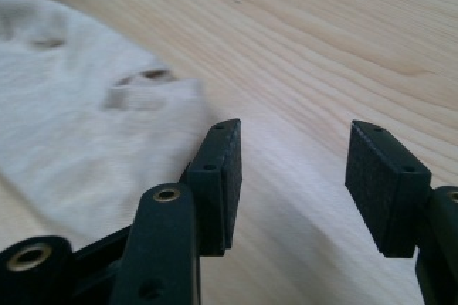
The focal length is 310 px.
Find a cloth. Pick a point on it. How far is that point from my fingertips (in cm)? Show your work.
Where the fingertips would meet: pixel (294, 152), depth: about 11.2 cm
Cloth: pixel (90, 124), depth: about 14.1 cm
Ahead = object depth - fingertip depth = 14.1 - 11.2 = 2.9 cm
Right of the fingertips: about -9.2 cm
Down from the fingertips: about -1.1 cm
Distance = sqrt(ahead^2 + right^2 + down^2) = sqrt(2.9^2 + (-9.2)^2 + (-1.1)^2) = 9.7 cm
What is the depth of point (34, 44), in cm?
17.6
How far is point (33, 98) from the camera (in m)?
0.159
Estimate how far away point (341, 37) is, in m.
0.198
